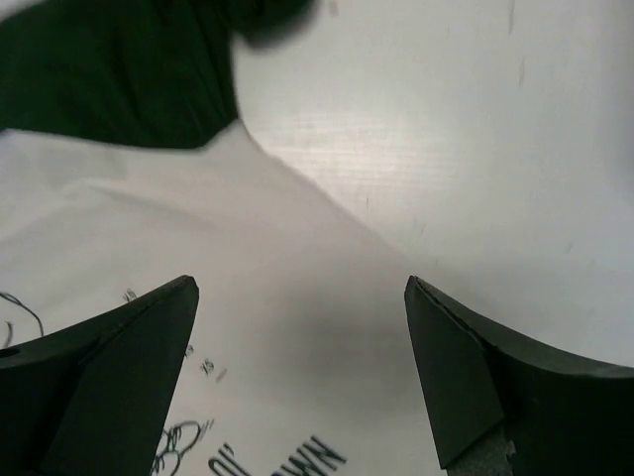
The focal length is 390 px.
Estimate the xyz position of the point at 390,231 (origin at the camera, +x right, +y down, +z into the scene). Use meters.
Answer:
(0.048, -0.008, 0.254)

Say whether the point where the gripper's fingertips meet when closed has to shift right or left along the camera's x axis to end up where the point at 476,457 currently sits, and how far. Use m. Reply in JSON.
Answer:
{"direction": "right", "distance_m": 0.042}

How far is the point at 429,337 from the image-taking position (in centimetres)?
12.1

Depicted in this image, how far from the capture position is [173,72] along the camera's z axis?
0.857 ft

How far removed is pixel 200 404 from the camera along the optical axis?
28.3 cm

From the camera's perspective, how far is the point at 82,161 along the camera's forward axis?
27.8 centimetres

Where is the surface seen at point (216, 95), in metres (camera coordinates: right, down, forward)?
(-0.068, -0.100, 0.261)

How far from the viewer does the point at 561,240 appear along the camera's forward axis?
0.787ft

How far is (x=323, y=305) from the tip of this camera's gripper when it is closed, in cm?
11.9

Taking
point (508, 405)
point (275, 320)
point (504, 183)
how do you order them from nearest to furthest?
point (508, 405)
point (504, 183)
point (275, 320)

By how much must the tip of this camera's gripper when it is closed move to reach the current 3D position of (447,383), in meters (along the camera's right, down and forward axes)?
(0.042, 0.021, -0.045)

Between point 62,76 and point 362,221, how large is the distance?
0.233 m

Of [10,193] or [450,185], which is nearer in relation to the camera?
[450,185]

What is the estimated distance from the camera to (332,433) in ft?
0.893

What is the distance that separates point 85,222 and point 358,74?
0.719ft

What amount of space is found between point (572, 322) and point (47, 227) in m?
0.371

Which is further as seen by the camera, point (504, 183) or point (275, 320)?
point (275, 320)

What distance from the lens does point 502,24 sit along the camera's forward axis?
0.234 metres

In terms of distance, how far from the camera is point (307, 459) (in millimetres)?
277

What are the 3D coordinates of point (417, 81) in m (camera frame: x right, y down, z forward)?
(0.063, -0.102, 0.244)

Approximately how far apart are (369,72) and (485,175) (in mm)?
99

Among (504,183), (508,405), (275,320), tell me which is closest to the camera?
(508,405)

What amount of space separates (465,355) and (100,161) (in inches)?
10.93

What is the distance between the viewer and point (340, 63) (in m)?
0.249

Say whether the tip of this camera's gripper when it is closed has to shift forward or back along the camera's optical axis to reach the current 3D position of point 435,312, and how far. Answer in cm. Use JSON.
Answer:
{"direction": "back", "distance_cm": 3.4}

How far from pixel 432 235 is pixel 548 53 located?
129mm
